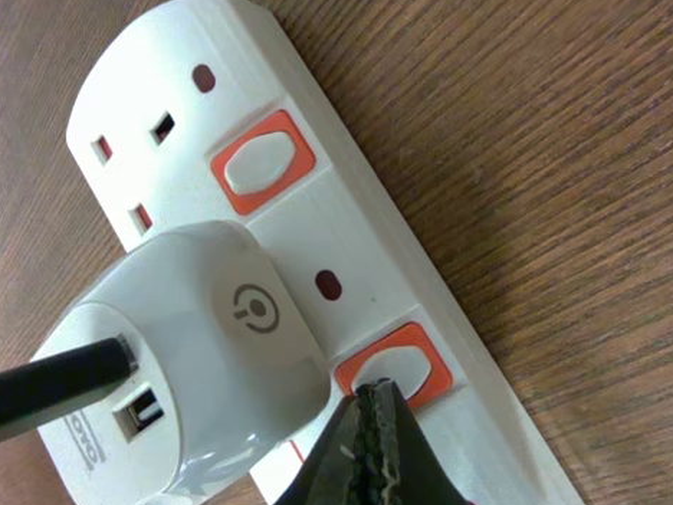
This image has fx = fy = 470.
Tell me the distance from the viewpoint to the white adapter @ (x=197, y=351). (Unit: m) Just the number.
0.075
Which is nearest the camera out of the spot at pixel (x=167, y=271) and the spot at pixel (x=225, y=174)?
spot at pixel (x=167, y=271)
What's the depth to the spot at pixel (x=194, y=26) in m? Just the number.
0.106
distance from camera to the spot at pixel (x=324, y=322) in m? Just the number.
0.098
